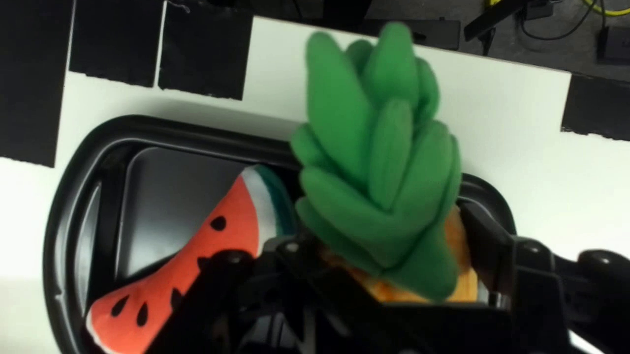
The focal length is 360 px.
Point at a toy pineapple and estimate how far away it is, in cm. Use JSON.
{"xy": [383, 182], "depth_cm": 9.9}
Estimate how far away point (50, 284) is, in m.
0.195
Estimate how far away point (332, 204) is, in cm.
10.6
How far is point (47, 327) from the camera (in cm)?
22.9
